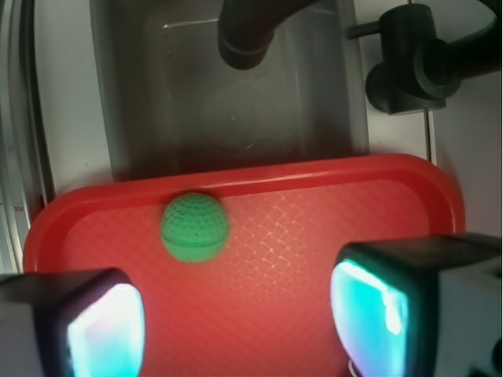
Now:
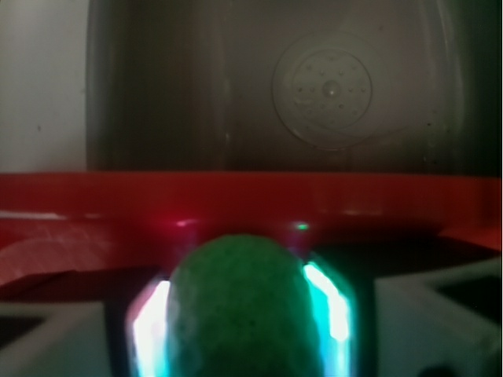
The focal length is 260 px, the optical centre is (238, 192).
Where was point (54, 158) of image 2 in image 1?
[95, 179]
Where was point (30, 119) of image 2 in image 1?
[79, 162]
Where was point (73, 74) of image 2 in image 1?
[97, 139]
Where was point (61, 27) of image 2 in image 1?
[85, 116]
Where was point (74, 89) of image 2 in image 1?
[99, 146]
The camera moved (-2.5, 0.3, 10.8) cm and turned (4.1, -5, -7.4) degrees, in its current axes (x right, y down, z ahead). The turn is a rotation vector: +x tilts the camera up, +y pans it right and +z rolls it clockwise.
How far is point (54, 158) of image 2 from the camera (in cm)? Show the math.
Same point in image 1: (95, 179)
Lens distortion: too large to triangulate
Depth by eye ~ 8.1 cm
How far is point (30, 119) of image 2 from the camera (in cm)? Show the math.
Same point in image 1: (79, 162)
Lens distortion: too large to triangulate
Depth by eye ~ 8.0 cm
